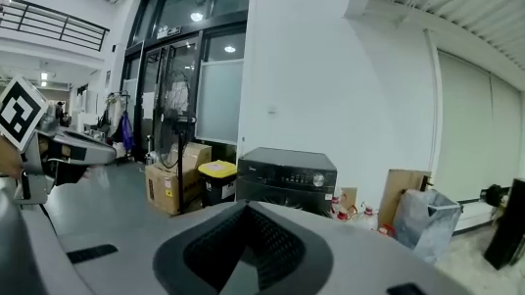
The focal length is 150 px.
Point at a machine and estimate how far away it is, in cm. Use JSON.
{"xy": [286, 174], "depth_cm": 81.9}
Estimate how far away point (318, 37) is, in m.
1.406
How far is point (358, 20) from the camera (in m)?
1.231
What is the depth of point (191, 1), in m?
2.552
